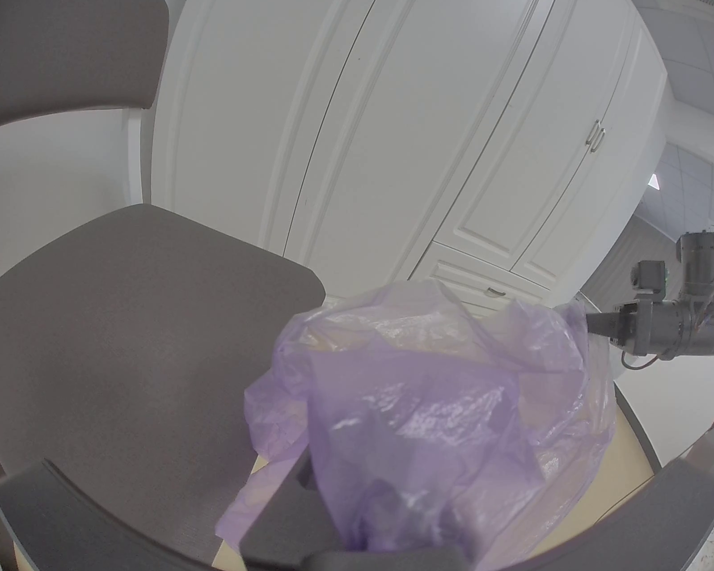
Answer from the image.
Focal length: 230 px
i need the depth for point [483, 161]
Maybe 52.9 cm.
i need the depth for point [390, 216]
Maybe 60.7 cm.
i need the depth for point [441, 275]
Maybe 75.9 cm.
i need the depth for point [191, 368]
Maybe 15.3 cm.
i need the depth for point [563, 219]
Maybe 67.3 cm.
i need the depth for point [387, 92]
Maybe 41.3 cm.
